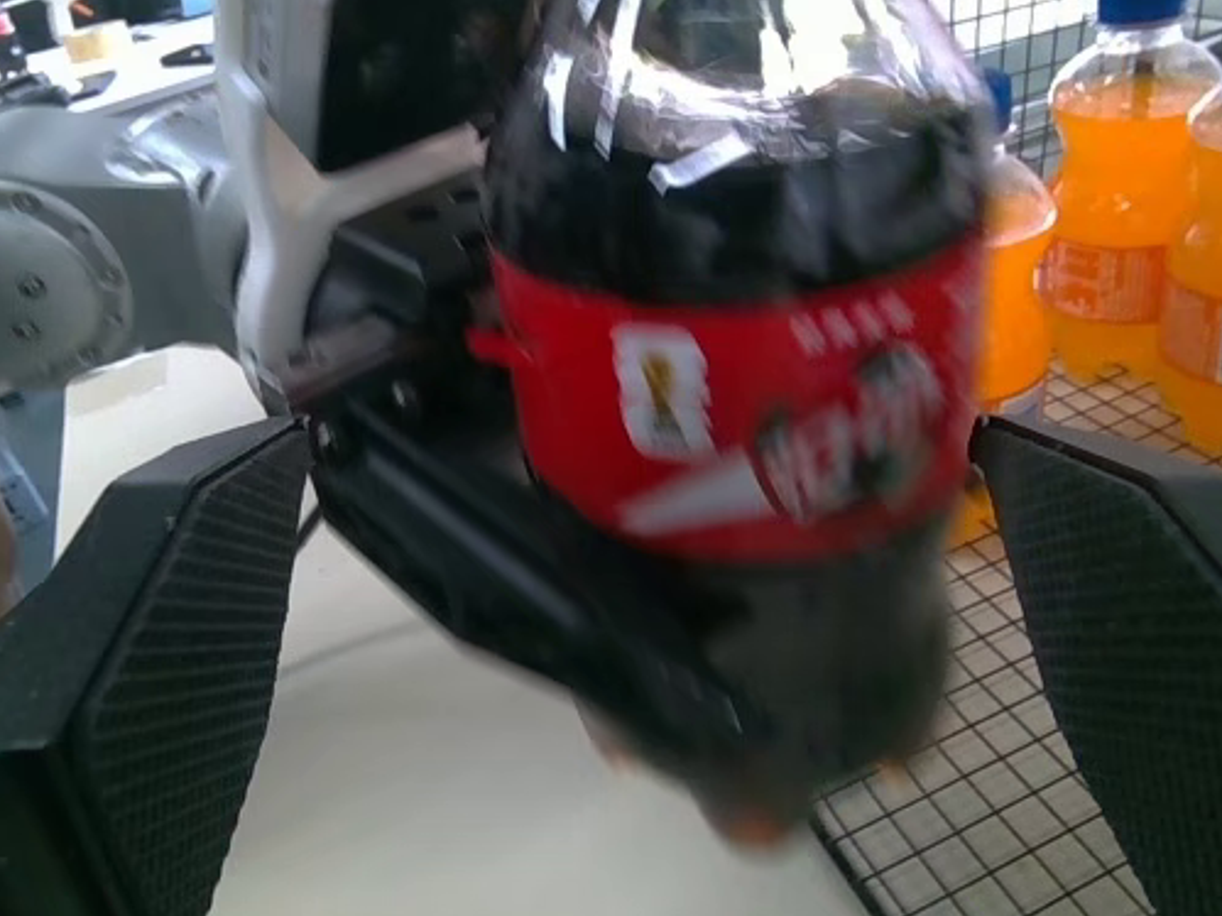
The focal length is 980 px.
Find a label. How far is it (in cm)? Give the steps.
Pixel: (1093, 282)
Opposite edges: (1100, 322), (1106, 248)
Apparent size = √((1106 − 1100)² + (322 − 248)²) = 74 px
Physical size ≈ 3.0 cm
Distance from the camera = focal length × physical size / apparent size = 980 × 3.0 / 74 = 39.7 cm
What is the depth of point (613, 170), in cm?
9.9
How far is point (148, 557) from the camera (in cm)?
6.8
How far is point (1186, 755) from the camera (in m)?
0.07
